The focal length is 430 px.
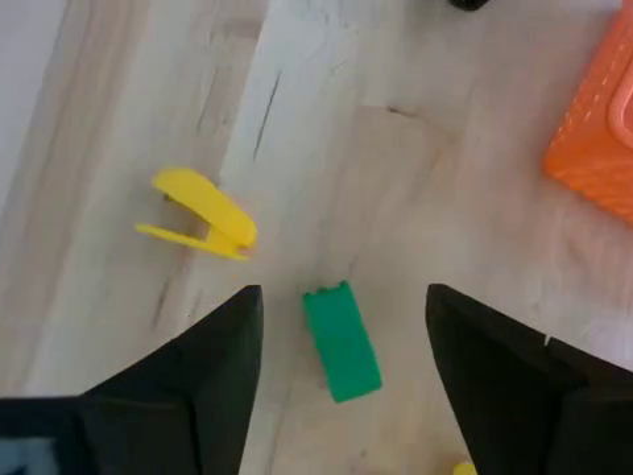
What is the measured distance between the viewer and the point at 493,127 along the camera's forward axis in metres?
0.173

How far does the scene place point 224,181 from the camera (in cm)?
16.1

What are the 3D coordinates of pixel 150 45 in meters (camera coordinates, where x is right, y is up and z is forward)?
(-0.063, 0.073, 0.163)

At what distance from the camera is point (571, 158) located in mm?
151

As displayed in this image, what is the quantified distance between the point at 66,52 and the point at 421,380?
18.1 cm

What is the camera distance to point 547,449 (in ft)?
0.210

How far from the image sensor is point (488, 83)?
174 millimetres

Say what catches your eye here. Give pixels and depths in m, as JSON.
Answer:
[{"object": "green block", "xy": [340, 346], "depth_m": 0.142}]

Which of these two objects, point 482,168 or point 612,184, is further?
point 482,168

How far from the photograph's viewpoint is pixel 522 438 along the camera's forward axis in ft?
0.230

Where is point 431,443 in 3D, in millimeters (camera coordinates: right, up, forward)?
(42, -76, 158)

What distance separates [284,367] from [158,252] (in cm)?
6.1

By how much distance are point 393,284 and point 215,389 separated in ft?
0.345

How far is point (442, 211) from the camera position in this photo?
167 mm

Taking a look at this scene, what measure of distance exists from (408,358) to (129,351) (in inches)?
3.95

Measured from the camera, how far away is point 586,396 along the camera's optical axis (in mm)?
58
